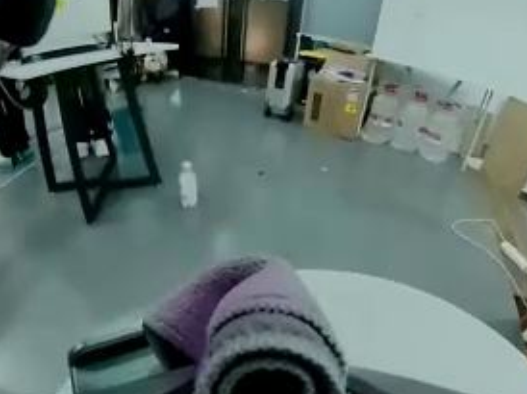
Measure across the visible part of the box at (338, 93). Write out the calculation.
Physical size ≈ 47.1 cm
Endpoints: (310, 88), (367, 99)
Apparent size = √((367 - 310)² + (99 - 88)²) = 58 px
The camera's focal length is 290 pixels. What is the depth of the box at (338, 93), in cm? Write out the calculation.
Distance = focal length · physical size / apparent size = 290 · 47.1 / 58 = 235.5 cm
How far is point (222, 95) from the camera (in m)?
2.926
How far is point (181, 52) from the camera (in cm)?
336.2
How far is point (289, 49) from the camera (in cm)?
290.2
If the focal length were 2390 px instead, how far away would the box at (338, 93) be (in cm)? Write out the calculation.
Distance = focal length · physical size / apparent size = 2390 · 47.1 / 58 = 1940.8 cm
